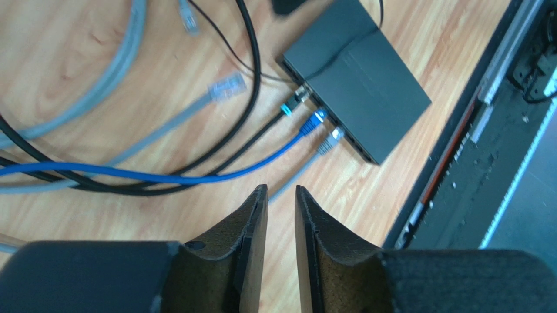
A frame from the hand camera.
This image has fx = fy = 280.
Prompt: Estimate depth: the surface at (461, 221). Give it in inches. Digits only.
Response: 15.3

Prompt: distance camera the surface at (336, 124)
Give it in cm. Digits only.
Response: 30.4

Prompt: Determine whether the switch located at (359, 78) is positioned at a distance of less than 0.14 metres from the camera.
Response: No.

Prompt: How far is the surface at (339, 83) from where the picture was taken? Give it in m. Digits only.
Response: 0.282

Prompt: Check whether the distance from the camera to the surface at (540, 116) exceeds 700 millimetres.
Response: No.

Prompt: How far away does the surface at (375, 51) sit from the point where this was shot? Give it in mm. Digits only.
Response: 291

